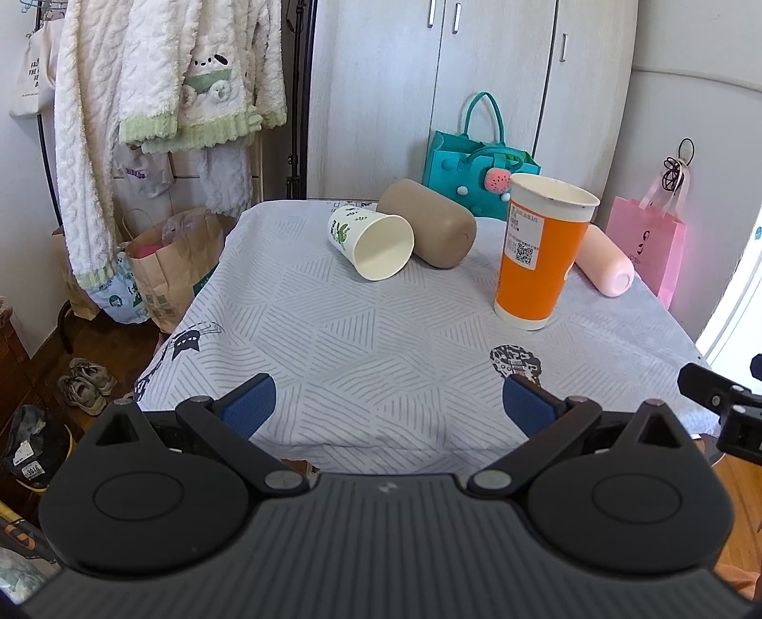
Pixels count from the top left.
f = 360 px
Q: Ignoring the half of the frame that the pink cup at 607,267 is in, which half remains to look at, left or right?
A: left
Q: If the arm swaps the places of the white paper cup at 374,243 and the orange paper cup at 541,253, which way does the orange paper cup at 541,253 travel in the image, left or right?
A: left
Q: To crop away whatever lies beyond the pink cup at 607,267, on the side opposite the white paper cup at 374,243, which edge of the image would you trim, left or right?
A: right
